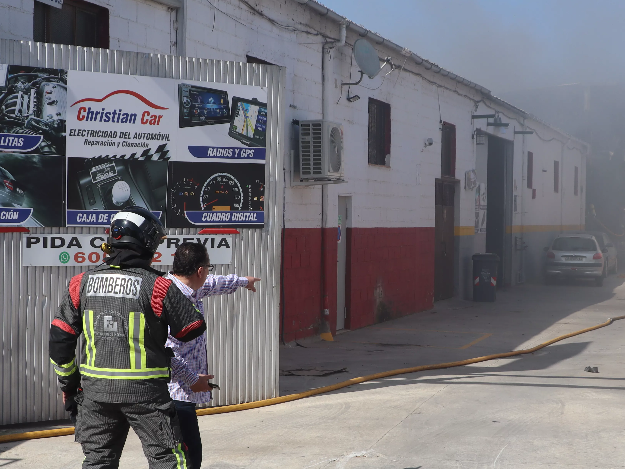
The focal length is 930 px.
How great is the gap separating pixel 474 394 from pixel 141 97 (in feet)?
14.4

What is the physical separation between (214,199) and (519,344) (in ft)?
22.6

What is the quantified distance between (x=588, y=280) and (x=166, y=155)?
21183mm

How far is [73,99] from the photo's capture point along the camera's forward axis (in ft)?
27.0

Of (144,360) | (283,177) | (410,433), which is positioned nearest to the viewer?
(144,360)

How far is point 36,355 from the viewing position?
810cm

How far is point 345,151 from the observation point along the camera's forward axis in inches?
618

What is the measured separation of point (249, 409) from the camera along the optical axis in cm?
894

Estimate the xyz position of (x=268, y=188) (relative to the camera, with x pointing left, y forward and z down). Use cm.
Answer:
(43, 919, -45)

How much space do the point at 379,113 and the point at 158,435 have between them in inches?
527

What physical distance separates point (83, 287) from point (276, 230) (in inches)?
180

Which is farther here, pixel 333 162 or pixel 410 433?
pixel 333 162

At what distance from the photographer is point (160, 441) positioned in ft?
15.0

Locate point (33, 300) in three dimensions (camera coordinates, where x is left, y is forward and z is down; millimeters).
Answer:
(2397, 8078, 569)

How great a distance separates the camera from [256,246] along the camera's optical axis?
9.10m

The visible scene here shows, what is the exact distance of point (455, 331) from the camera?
16036 mm

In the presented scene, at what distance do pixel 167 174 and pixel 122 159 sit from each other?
443 mm

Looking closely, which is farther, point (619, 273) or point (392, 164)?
point (619, 273)

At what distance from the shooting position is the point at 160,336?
467cm

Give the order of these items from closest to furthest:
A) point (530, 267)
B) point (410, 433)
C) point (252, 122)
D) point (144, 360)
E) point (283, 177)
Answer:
point (144, 360), point (410, 433), point (252, 122), point (283, 177), point (530, 267)

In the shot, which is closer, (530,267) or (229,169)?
(229,169)

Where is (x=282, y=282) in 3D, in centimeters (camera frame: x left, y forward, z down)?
(43, 1340, 70)

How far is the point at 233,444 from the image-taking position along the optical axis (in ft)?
24.5
